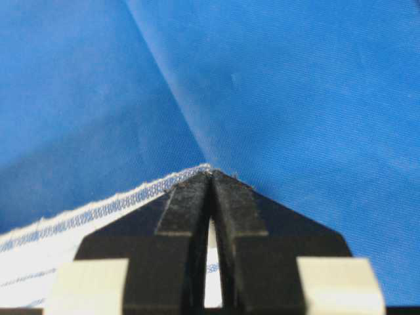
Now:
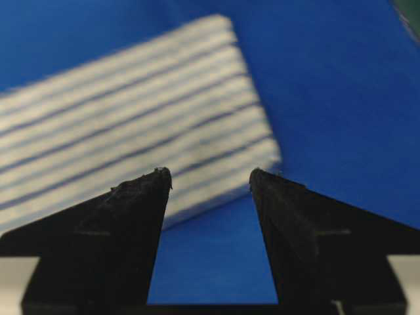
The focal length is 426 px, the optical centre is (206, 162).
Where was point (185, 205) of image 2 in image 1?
out of view
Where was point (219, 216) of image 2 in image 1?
out of view
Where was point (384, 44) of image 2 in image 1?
out of view
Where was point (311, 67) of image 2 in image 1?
[342, 165]
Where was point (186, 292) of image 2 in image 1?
out of view
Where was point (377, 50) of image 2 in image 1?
out of view
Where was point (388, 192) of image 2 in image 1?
out of view
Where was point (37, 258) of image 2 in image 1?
on the gripper
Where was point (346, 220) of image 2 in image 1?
on the gripper
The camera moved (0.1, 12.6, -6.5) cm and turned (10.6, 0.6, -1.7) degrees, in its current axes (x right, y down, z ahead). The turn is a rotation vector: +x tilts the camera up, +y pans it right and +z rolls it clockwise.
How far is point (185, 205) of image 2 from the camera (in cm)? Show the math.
Match in image 1: out of view, so can't triangulate
Depth by eye ≈ 28.4 cm
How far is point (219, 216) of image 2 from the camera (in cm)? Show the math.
Match in image 1: out of view, so can't triangulate
Depth by eye ≈ 29.1 cm
